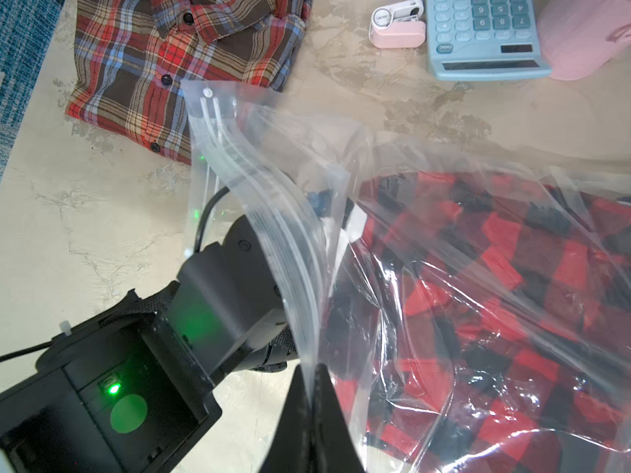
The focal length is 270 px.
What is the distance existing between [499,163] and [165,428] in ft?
1.273

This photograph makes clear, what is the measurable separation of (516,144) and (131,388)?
1.377ft

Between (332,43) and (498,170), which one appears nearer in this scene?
(498,170)

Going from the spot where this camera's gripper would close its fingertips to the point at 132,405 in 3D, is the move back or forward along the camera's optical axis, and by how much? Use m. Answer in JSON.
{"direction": "forward", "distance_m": 0.019}

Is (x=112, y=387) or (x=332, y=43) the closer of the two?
(x=112, y=387)

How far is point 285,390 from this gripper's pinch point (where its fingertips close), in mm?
264

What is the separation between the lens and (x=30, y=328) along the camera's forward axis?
0.361m

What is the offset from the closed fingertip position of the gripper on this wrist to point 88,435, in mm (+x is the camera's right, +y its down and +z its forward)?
(-88, 23, 7)

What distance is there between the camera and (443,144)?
13.07 inches

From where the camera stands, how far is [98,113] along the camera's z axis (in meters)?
0.345

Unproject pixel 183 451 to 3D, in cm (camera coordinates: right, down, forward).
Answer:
(-6.1, 9.2, 12.1)

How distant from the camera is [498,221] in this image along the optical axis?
29.4 centimetres

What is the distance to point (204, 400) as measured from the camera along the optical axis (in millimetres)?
132

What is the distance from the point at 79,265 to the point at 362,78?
1.487 ft

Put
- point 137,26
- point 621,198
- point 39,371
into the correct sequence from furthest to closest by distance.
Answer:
point 137,26 → point 621,198 → point 39,371

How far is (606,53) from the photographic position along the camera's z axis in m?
0.284

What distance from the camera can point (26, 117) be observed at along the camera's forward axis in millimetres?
389

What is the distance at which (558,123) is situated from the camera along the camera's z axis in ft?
1.062

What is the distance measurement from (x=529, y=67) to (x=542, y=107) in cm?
5.9

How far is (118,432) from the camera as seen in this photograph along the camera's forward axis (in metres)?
0.108

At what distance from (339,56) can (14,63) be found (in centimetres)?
51.7

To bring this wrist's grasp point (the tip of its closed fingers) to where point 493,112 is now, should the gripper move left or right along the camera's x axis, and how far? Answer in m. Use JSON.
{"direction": "right", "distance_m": 0.220}

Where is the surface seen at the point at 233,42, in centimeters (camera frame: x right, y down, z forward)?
(-10.4, -22.9, 33.3)

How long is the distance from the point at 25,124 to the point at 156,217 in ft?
0.843

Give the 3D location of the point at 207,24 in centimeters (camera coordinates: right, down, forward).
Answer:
(-13.1, -24.0, 31.7)

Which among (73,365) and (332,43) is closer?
(73,365)

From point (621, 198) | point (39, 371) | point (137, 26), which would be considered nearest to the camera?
point (39, 371)
